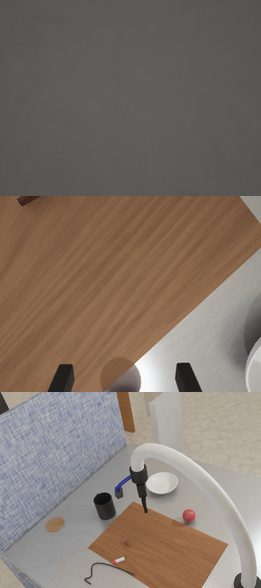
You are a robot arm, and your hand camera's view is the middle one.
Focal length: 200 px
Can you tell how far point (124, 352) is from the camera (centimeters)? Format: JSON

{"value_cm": 26.9}

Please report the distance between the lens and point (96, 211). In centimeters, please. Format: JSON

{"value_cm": 20.2}

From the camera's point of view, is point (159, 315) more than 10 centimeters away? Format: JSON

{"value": true}

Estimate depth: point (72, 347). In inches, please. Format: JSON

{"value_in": 10.3}

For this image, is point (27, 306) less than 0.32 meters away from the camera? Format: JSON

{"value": true}

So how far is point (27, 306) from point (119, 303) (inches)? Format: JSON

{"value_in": 4.3}

